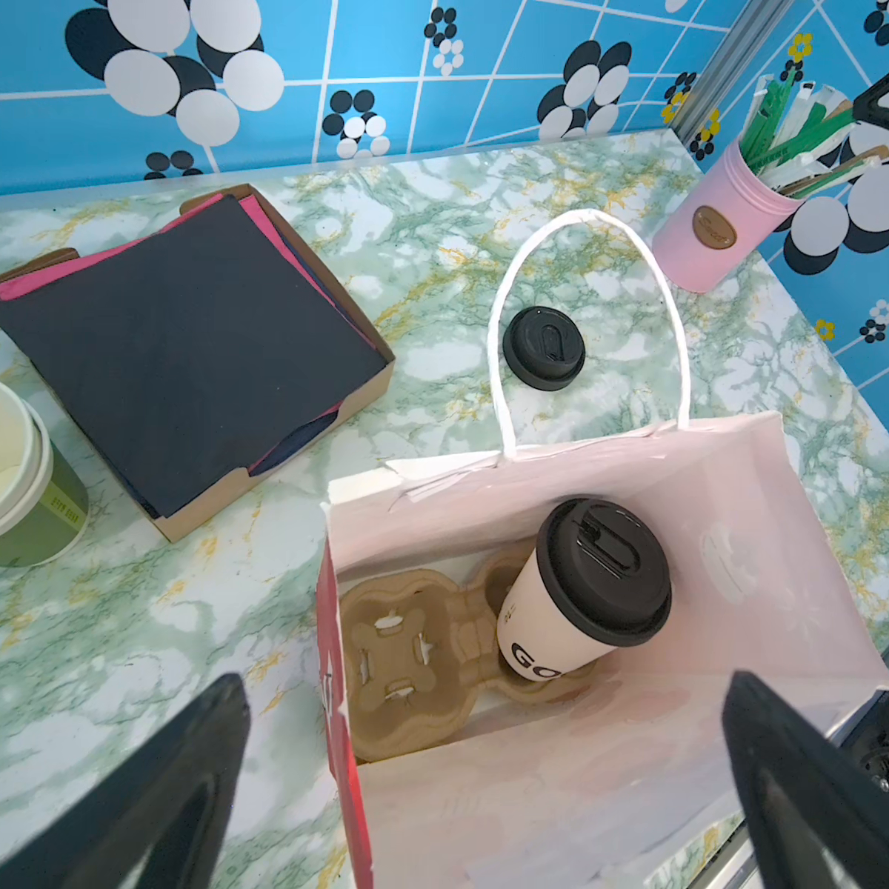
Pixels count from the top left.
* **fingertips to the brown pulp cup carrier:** 252 millimeters
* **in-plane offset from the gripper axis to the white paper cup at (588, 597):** 60 millimeters to the right, 111 millimeters down
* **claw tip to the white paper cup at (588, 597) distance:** 184 millimeters
